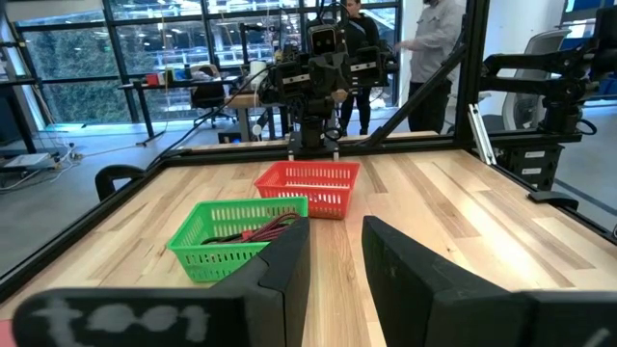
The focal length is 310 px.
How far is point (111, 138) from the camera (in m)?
4.40
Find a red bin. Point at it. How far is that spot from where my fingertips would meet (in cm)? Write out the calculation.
Where the fingertips would meet: at (339, 231), depth ≈ 11.0 cm
Red bin: at (311, 177), depth ≈ 58.5 cm
Ahead = object depth - fingertip depth = 58.5 - 11.0 = 47.5 cm
Right of the fingertips ≈ -0.8 cm
Down from the fingertips ≈ -1.7 cm
Distance = sqrt(ahead^2 + right^2 + down^2) = sqrt(47.5^2 + (-0.8)^2 + (-1.7)^2) = 47.5 cm
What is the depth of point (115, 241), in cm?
45.7
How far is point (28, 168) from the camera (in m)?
3.50
